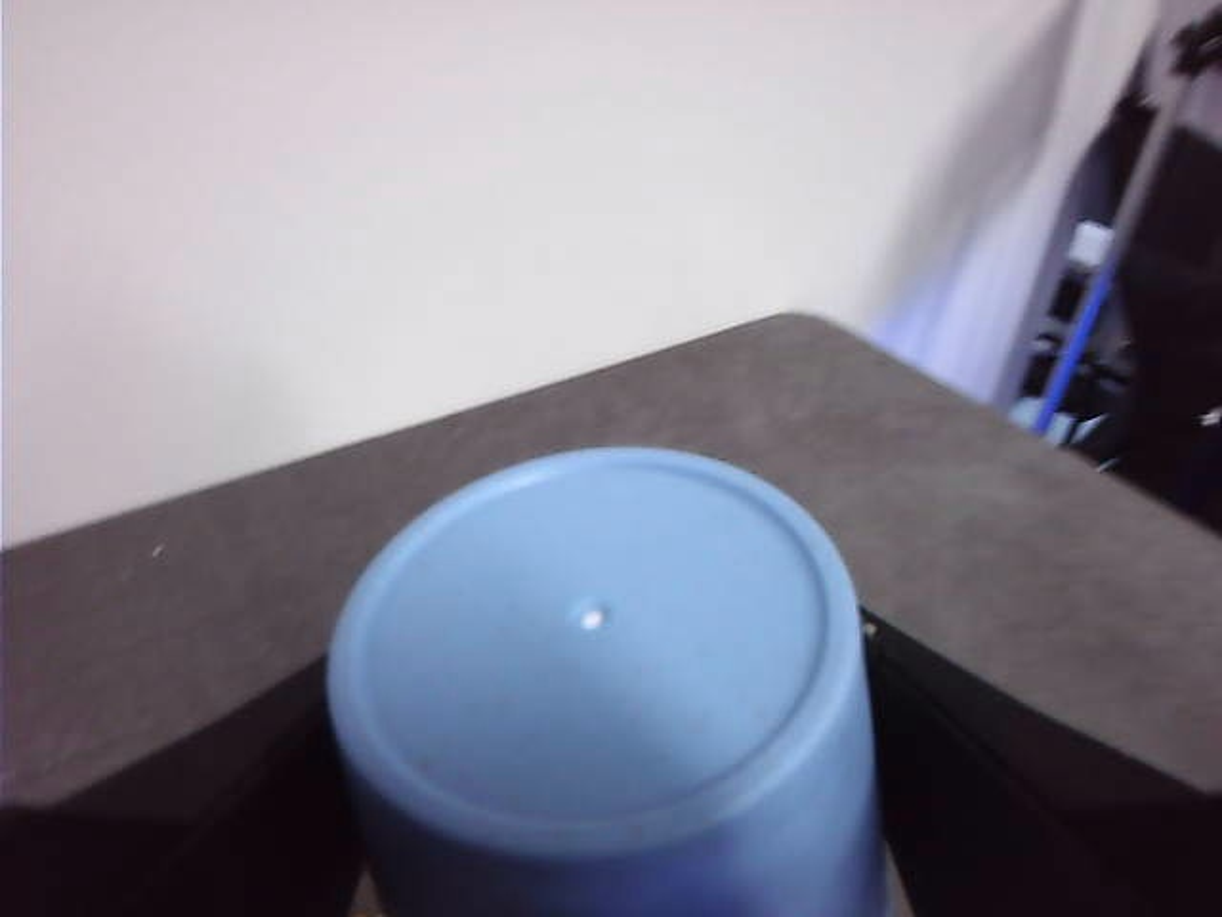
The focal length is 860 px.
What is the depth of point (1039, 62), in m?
1.09
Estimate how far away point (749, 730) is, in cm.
8.1
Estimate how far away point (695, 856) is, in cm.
7.5
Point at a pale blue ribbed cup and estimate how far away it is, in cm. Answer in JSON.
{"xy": [596, 679], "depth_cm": 8.7}
